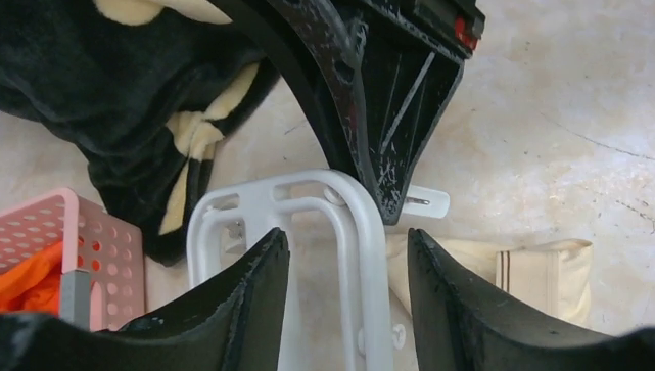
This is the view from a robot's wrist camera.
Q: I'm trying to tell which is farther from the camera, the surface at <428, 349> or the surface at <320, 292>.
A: surface at <320, 292>
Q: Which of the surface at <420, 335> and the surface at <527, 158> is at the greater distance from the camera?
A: surface at <527, 158>
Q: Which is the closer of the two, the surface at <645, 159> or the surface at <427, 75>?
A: surface at <427, 75>
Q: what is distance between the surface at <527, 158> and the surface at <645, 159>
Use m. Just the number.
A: 0.071
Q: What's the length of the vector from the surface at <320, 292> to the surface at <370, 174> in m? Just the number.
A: 0.157
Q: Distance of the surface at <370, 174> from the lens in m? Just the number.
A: 0.185
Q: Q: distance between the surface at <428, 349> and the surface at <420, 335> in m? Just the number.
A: 0.011
